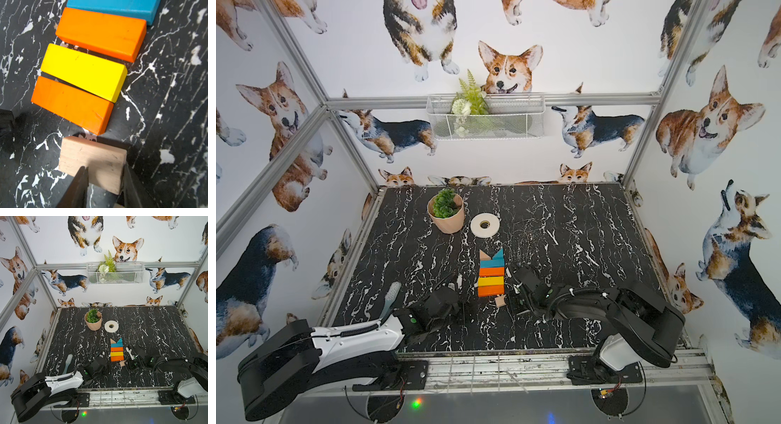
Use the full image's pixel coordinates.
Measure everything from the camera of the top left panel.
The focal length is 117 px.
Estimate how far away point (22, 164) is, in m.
0.141
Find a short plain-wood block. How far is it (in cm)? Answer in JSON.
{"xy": [88, 154], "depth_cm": 9.3}
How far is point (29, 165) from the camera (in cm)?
13.6
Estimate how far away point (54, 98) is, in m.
0.113
